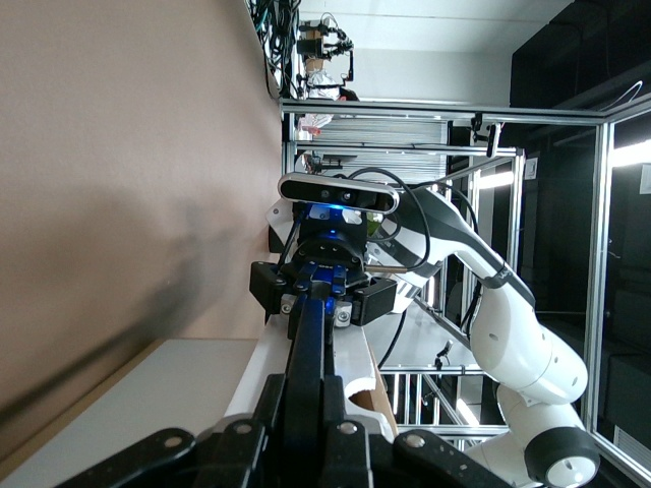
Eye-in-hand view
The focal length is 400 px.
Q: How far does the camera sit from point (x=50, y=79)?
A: From the viewpoint of this photo, point (x=50, y=79) is 0.227 m away.
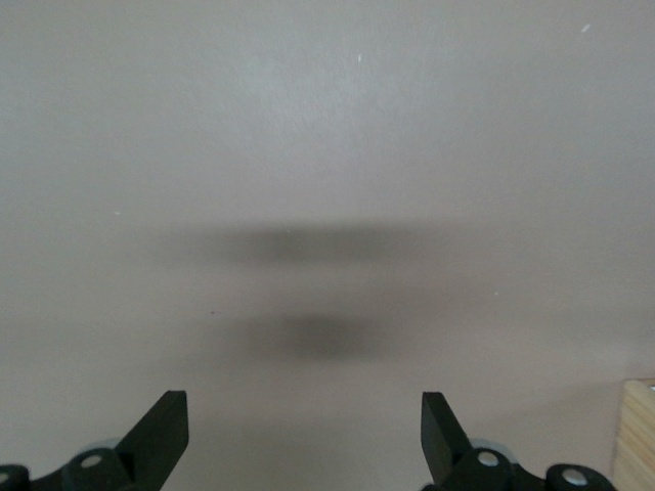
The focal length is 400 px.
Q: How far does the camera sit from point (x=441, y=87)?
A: From the viewpoint of this photo, point (x=441, y=87) is 0.286 m away.
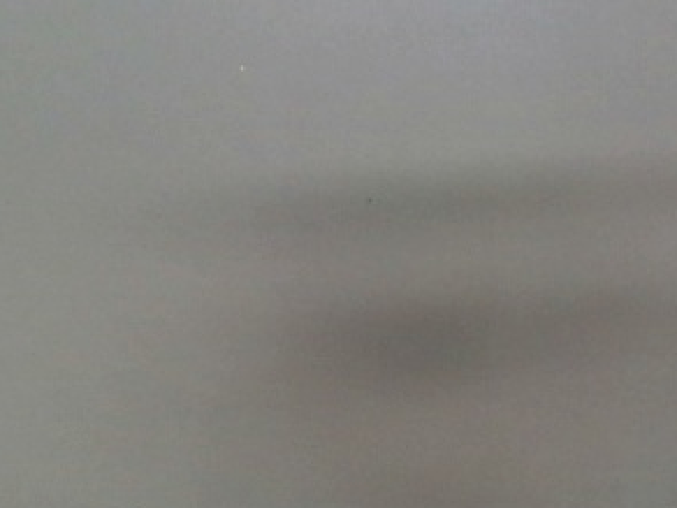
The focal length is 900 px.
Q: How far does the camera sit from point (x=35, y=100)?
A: From the viewpoint of this photo, point (x=35, y=100) is 0.563 m away.
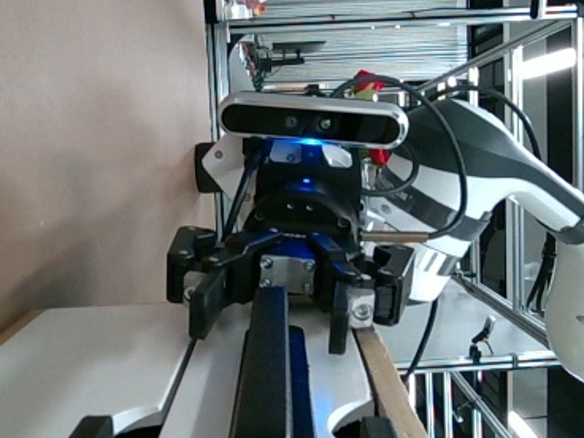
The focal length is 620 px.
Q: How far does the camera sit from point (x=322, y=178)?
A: From the viewpoint of this photo, point (x=322, y=178) is 0.383 m away.
